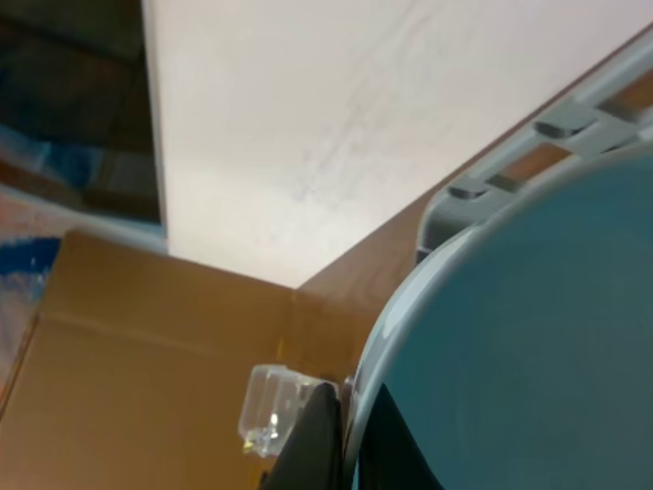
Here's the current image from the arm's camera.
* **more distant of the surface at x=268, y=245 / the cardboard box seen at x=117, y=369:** the cardboard box seen at x=117, y=369
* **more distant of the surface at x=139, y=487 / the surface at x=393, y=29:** the surface at x=139, y=487
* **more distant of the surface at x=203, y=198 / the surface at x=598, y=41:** the surface at x=203, y=198
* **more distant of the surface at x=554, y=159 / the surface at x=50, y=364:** the surface at x=50, y=364
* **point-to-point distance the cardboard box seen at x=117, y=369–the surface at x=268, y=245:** 511 millimeters
